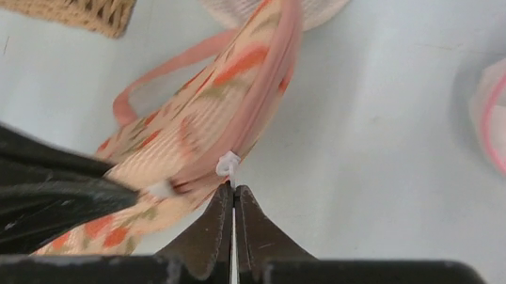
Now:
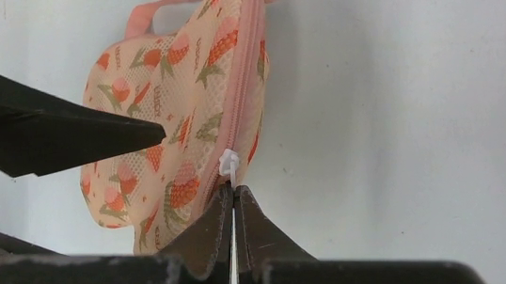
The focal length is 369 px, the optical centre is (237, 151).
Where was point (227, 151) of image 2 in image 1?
moved
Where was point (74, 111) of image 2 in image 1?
moved
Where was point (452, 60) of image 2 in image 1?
out of view
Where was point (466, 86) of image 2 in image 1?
out of view
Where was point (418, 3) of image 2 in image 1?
[452, 225]
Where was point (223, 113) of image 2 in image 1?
moved
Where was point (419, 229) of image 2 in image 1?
out of view
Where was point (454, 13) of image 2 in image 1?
[482, 246]
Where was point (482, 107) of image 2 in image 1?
out of view
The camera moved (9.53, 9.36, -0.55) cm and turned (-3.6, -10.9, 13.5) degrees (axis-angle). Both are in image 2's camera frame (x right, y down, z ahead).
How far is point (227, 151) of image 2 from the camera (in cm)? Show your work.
Match in image 1: it moved, so can't triangulate
Depth: about 13.9 cm
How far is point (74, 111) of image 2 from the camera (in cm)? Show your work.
Match in image 1: it moved, so can't triangulate
Depth: about 15.1 cm
